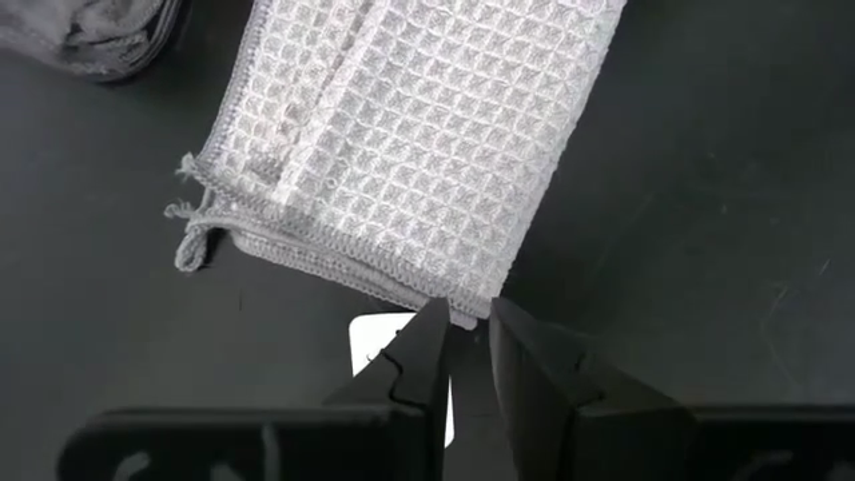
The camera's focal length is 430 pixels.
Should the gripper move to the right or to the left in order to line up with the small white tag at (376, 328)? left
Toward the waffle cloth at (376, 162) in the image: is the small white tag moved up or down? up
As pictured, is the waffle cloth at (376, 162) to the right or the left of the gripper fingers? left
